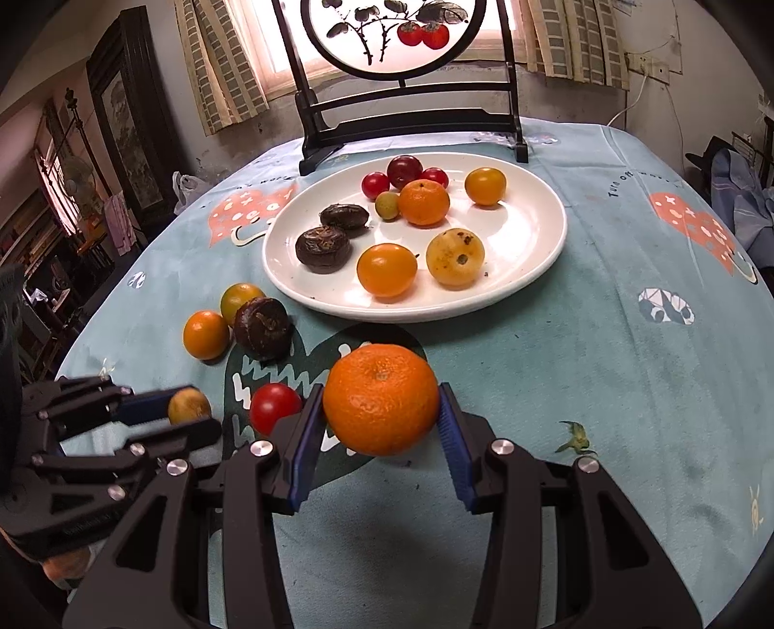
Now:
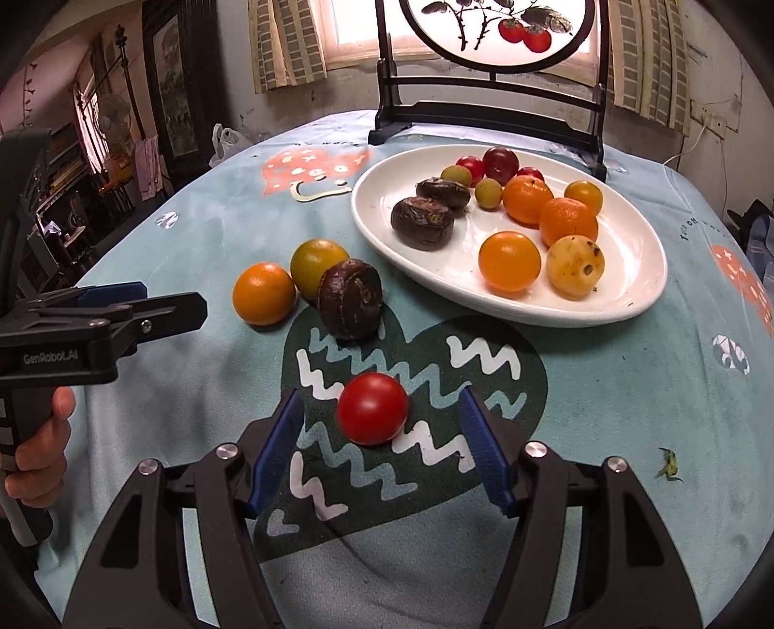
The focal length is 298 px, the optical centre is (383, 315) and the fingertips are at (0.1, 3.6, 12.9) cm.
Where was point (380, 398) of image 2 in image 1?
[274, 403]
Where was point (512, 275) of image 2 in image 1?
[386, 282]
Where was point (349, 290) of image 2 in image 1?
[253, 323]
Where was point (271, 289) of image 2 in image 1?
[207, 330]
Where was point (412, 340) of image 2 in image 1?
[310, 353]
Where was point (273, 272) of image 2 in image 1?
[207, 317]
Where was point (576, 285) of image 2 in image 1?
[453, 276]
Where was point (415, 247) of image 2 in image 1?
[318, 272]
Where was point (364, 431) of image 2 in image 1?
[266, 429]
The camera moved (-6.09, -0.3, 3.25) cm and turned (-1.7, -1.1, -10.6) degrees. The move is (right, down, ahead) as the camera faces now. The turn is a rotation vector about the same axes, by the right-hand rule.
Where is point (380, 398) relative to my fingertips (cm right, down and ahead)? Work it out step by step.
Match in image 1: (274, 403)
Lens distortion: too large to triangulate
Estimated depth ≈ 11.3 cm
Right of the camera = (x - centre x) * depth / focal length = (380 - 383) * 11.3 / 298 = -0.1 cm
Down from the camera = (y - centre y) * depth / focal length = (398 - 315) * 11.3 / 298 = 3.1 cm
From the fingertips = (right, down, depth) - fingertips = (-0.1, 3.1, 11.3) - (0.1, 3.6, 12.9) = (-0.2, -0.5, -1.6) cm
Between the fingers? yes
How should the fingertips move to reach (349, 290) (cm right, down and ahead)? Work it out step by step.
Match in image 1: (253, 323)
Lens distortion: too large to triangulate
Estimated depth ≈ 14.3 cm
Right of the camera = (x - centre x) * depth / focal length = (349 - 383) * 14.3 / 298 = -1.6 cm
Down from the camera = (y - centre y) * depth / focal length = (290 - 315) * 14.3 / 298 = -1.2 cm
From the fingertips = (right, down, depth) - fingertips = (-1.6, -1.2, 14.3) - (0.1, 3.6, 12.9) = (-1.7, -4.8, 1.4) cm
Between the fingers? no
